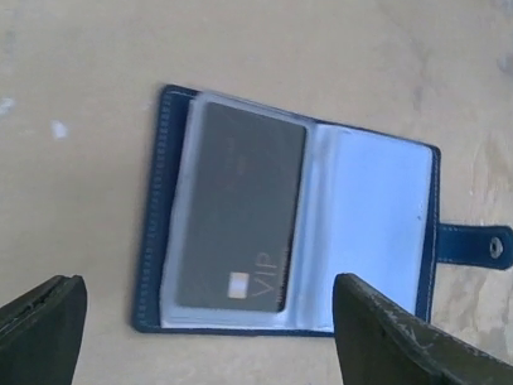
the dark VIP card camera range (mm): 232
the dark VIP card max extent (mm): 85
the holder camera distance (mm): 264
